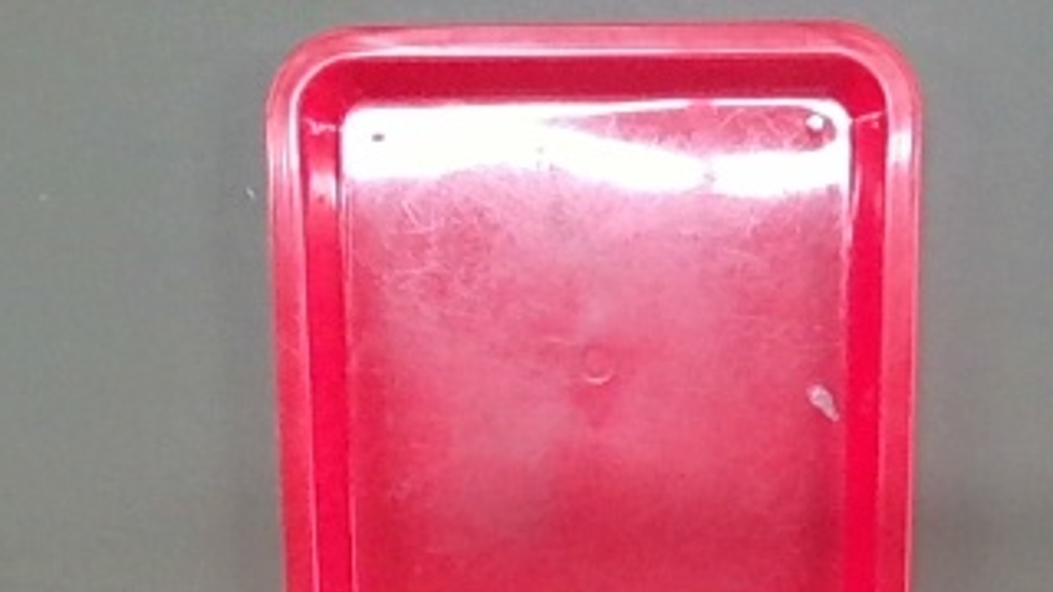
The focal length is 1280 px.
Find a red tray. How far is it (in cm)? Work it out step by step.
Position in the image: (597, 425)
Endpoints: (281, 420), (913, 420)
Span in pixels = 913 - 281 = 632 px
Actual span ≈ 26.3 cm
Distance = focal length × actual span / span in pixels = 1280 × 26.3 / 632 = 53.3 cm
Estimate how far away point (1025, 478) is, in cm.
55.5
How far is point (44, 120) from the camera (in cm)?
54.7
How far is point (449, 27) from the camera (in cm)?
53.4
